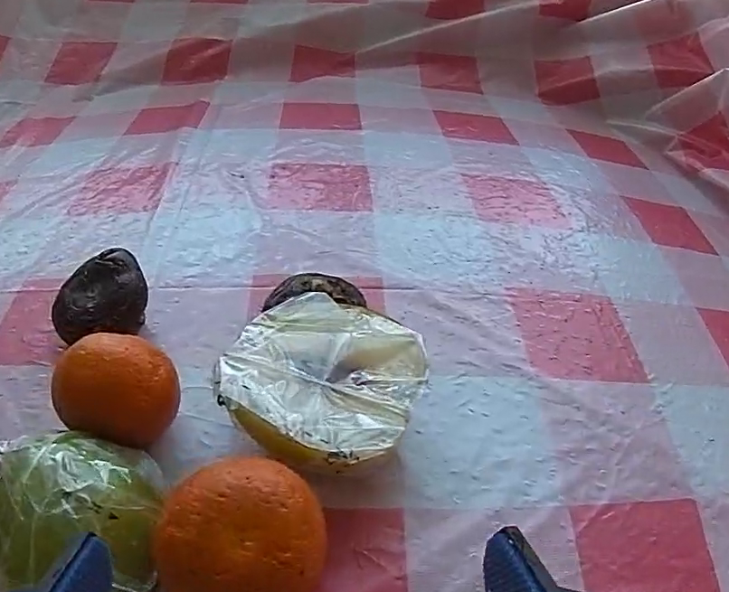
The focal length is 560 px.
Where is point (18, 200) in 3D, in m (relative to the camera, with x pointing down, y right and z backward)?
(-0.067, -0.206, -0.289)

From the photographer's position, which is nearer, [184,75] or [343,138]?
[343,138]

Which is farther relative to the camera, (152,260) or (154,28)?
(154,28)

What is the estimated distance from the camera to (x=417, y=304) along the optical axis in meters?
0.234

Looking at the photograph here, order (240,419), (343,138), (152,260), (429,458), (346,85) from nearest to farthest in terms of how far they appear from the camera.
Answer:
(240,419)
(429,458)
(152,260)
(343,138)
(346,85)

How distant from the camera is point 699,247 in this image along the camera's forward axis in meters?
0.310

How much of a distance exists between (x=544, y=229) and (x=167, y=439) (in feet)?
0.724

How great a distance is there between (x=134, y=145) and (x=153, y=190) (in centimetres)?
7.3

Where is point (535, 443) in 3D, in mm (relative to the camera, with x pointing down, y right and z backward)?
(49, 61, -184)

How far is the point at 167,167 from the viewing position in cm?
31.7

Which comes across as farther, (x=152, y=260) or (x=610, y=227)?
(x=610, y=227)

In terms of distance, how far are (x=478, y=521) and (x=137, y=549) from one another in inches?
3.96

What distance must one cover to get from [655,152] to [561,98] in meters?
0.099

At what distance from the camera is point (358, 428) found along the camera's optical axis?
149 mm

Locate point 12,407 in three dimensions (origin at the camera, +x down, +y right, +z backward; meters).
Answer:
(0.037, -0.131, -0.175)

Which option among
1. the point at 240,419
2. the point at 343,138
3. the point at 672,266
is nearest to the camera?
the point at 240,419

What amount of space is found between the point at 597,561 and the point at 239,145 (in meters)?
0.303

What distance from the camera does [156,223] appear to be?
0.268m

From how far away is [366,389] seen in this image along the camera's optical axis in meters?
0.161

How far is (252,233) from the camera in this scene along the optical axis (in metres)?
0.265

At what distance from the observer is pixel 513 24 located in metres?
0.471

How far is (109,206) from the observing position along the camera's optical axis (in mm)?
281

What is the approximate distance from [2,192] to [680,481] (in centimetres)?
39.1
